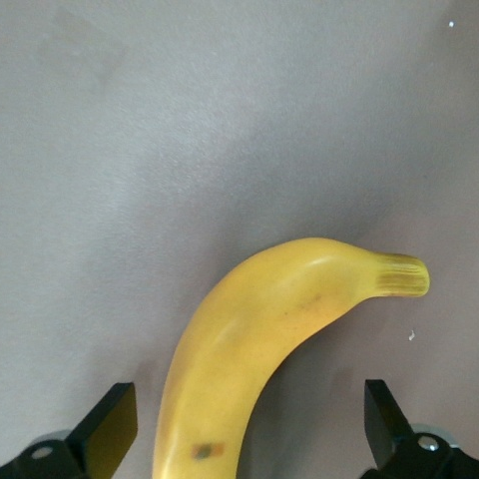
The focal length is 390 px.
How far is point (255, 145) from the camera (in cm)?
16.7
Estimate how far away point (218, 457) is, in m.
0.14
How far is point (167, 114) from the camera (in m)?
0.16
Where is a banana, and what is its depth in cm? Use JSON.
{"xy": [298, 284], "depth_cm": 14.2}
